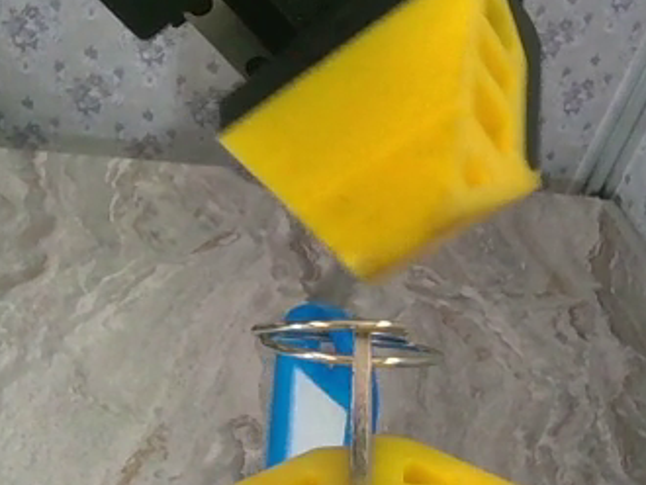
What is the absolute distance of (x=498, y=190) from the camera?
4.14 inches

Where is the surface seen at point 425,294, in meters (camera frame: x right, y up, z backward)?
(0.092, -0.045, -0.686)

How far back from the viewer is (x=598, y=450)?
1.940 feet

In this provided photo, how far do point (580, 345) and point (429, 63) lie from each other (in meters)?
0.615

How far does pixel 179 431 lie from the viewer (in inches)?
20.89

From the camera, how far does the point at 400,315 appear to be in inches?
25.91

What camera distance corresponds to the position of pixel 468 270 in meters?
0.723

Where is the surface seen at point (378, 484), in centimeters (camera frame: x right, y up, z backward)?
(0.6, -2.5, -8.0)

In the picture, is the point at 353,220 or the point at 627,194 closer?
the point at 353,220

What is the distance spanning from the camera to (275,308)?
2.087ft

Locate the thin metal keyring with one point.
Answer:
(345, 343)

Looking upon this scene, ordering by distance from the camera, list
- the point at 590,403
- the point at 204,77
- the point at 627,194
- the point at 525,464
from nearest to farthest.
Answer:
the point at 525,464, the point at 590,403, the point at 204,77, the point at 627,194

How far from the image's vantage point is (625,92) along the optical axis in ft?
2.760

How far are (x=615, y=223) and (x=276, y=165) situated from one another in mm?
791

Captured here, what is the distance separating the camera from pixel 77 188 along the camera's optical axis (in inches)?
27.37

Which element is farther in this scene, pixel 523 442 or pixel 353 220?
pixel 523 442

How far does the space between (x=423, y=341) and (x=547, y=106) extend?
35.8 centimetres
